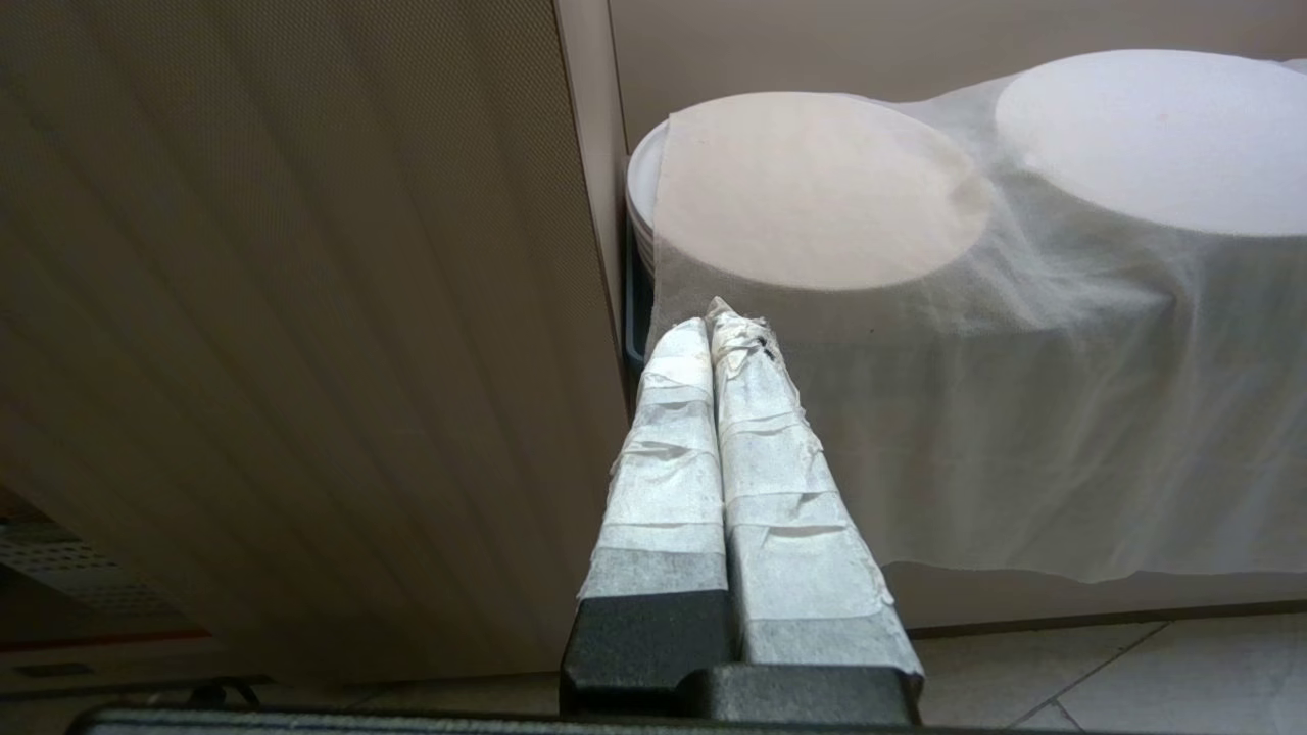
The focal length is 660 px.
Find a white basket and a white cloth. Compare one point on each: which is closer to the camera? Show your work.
White basket: pixel (47, 554), depth: about 60.0 cm
White cloth: pixel (1055, 389), depth: about 40.2 cm
Comparison: 40.2 < 60.0
Answer: white cloth
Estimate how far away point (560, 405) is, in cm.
38.0
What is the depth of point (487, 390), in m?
0.369
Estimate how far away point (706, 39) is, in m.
0.567
